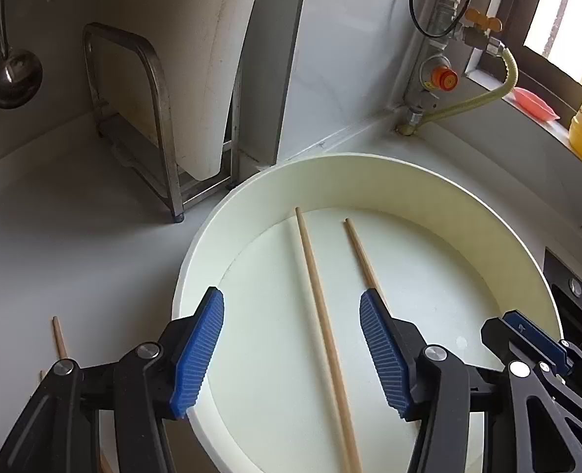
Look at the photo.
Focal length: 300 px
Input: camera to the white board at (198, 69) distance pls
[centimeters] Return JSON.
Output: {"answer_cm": 16.3}
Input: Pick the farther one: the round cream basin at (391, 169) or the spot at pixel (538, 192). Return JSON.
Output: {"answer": "spot at pixel (538, 192)"}
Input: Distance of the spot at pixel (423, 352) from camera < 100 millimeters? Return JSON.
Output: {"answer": true}
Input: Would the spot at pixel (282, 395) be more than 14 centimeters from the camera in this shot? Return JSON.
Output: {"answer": true}
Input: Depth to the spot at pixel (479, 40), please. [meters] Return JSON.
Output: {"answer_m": 0.281}
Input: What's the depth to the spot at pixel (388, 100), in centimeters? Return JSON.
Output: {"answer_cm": 41.3}
